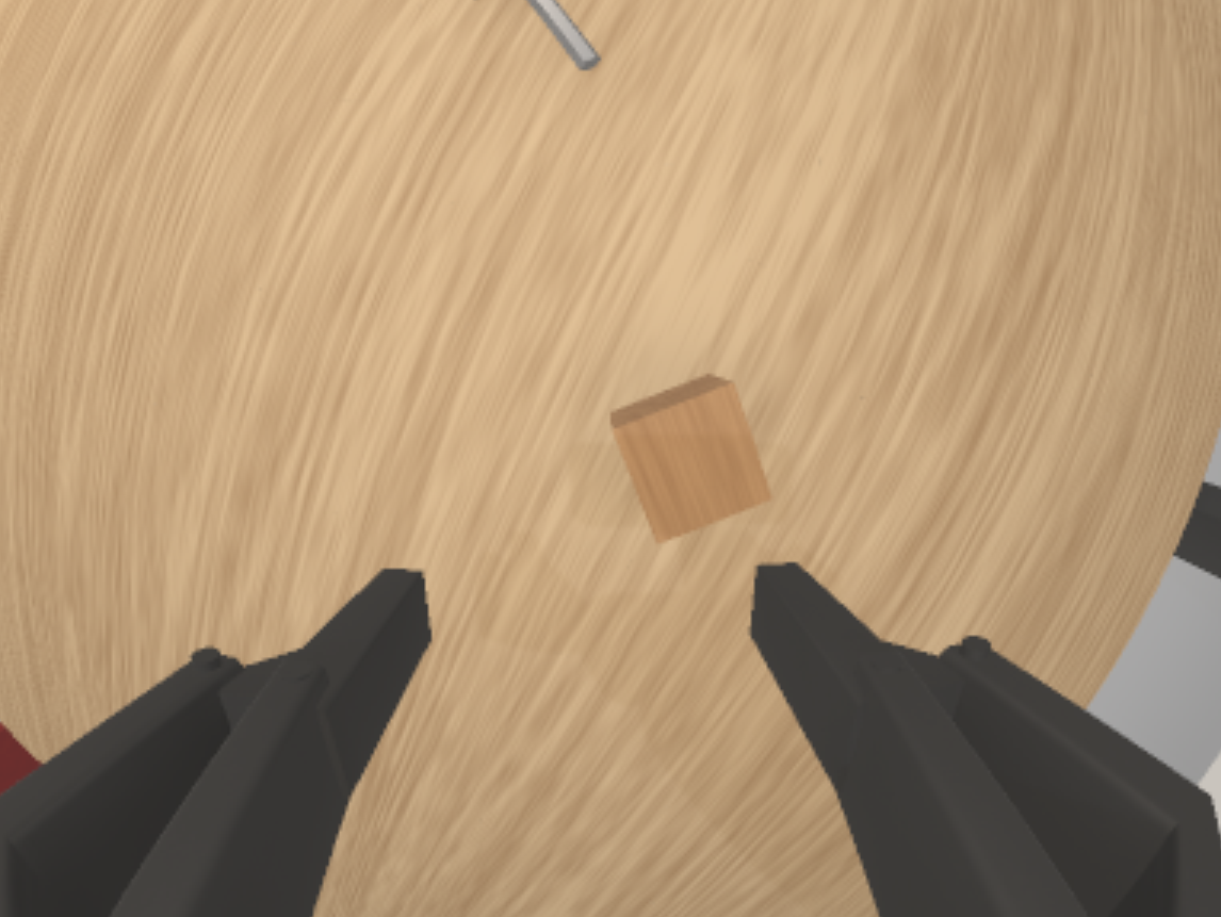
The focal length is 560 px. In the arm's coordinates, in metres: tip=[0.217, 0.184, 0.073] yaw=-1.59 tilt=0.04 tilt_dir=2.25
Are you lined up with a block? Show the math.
Block: pixel (692, 455)
Going straight down, the gripper lands at: (596, 478)
Error right in the image: about 0.029 m
Error up in the image: about 0.017 m
Image right, in the arm's axes = (cos(yaw), sin(yaw)) = (cos(-1.59), sin(-1.59)) = (-0.019, -1.000)
Image up, in the arm's axes = (-sin(yaw), cos(yaw)) = (1.000, -0.019)
Move = error right * image right + error up * image up = 0.029 * (-0.019, -1.000) + 0.017 * (1.000, -0.019) = (0.016, -0.029) m
Goal = tip + move = (0.217, 0.184) + (0.016, -0.029) = (0.233, 0.155) m
Length of the move = sqrt(0.016^2 + (-0.029)^2) = 0.033 m
Lined up (within 0.02 m)? 0.033 >= 0.02, so no
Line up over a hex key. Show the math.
Hex key: pixel (541, 4)
Going straight down, the gripper lands at: (596, 478)
Error right in the image: about -0.017 m
Error up in the image: about 0.180 m
Image right, in the arm's axes = (cos(yaw), sin(yaw)) = (cos(-1.59), sin(-1.59)) = (-0.019, -1.000)
Image up, in the arm's axes = (-sin(yaw), cos(yaw)) = (1.000, -0.019)
Move = error right * image right + error up * image up = -0.017 * (-0.019, -1.000) + 0.180 * (1.000, -0.019) = (0.180, 0.014) m
Goal = tip + move = (0.217, 0.184) + (0.180, 0.014) = (0.397, 0.198) m
Length of the move = sqrt(0.180^2 + 0.014^2) = 0.181 m
Lined up before the move (within 0.02 m)? 0.181 >= 0.02, so no
